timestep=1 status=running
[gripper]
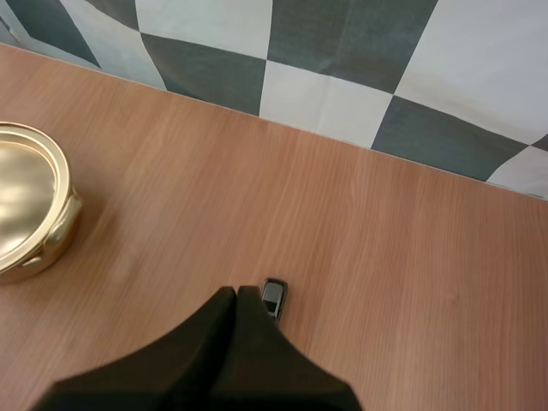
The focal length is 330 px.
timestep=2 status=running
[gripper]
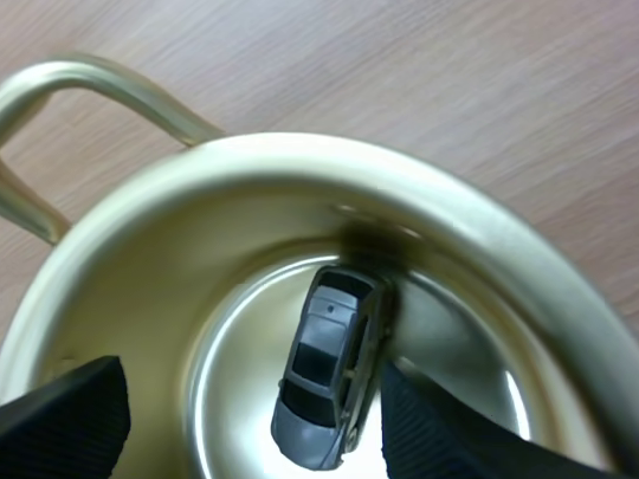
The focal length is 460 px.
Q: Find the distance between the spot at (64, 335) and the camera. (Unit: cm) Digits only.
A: 12.6
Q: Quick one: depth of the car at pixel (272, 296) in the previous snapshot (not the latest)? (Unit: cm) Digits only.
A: 33.5
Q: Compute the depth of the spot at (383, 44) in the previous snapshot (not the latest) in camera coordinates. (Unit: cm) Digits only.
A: 34.2
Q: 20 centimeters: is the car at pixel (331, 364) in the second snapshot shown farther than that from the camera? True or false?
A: False
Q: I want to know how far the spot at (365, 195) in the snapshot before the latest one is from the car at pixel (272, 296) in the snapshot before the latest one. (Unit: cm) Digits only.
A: 17.5
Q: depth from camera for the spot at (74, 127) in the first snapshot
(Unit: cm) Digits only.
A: 43.1
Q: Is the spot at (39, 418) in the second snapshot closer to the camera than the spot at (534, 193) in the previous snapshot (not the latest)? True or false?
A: True
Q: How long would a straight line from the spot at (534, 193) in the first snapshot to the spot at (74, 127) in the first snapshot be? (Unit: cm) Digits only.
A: 60.6
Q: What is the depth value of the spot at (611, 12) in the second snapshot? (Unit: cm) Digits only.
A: 14.1
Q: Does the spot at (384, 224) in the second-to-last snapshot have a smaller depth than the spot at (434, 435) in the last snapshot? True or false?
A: False
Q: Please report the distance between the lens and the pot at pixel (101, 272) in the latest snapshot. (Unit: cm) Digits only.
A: 12.2
